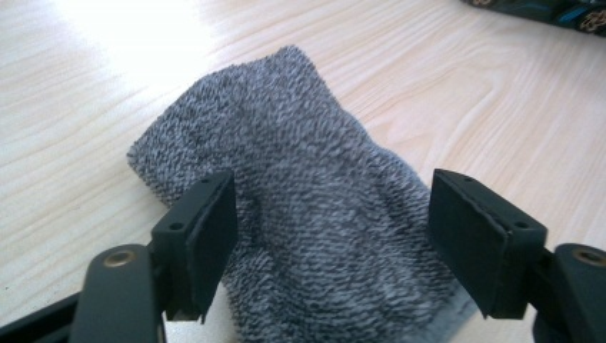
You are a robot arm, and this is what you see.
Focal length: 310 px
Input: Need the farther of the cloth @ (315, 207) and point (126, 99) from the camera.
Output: point (126, 99)
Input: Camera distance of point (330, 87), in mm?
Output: 194 millimeters
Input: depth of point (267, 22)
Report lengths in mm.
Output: 225 millimeters
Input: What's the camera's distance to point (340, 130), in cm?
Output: 13.1 centimeters
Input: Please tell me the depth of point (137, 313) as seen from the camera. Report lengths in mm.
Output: 49 millimeters
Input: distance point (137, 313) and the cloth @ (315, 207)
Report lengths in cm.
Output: 7.2 centimeters
